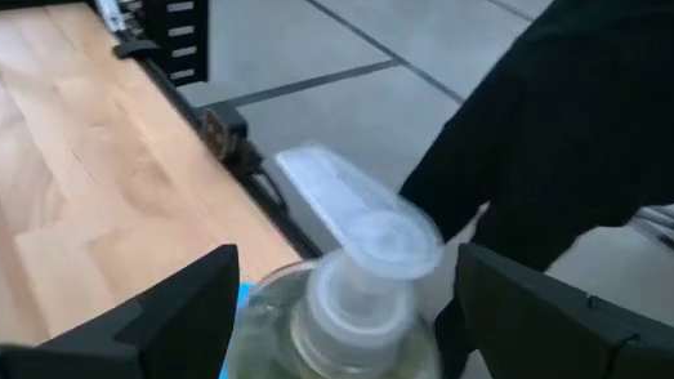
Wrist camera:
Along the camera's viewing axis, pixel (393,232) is 8.3 centimetres out.
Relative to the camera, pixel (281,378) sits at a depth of 10.4 centimetres.
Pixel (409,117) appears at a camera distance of 216.9 centimetres.
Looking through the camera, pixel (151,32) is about 73.6 centimetres away.
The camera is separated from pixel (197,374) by 7.7 centimetres.
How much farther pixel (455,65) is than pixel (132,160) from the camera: 231.7 centimetres.
